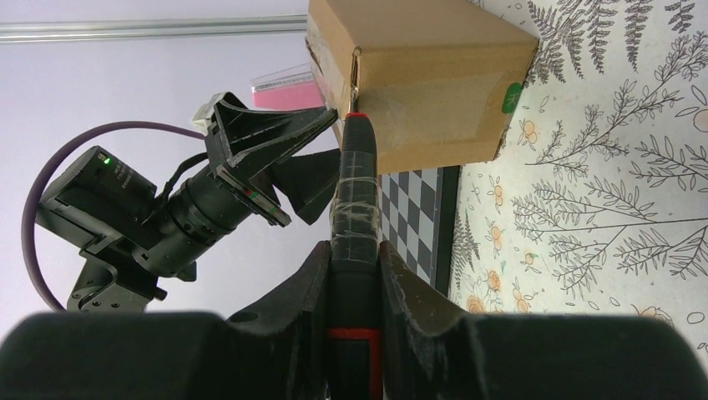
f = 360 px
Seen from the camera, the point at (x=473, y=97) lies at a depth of 9.5 in.
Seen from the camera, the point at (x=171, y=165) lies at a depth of 33.1 in.
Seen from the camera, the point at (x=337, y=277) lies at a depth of 4.0 in.
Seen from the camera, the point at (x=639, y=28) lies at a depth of 6.4 in.
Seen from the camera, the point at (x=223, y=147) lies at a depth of 11.0 in.
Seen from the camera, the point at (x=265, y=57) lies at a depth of 35.2 in.
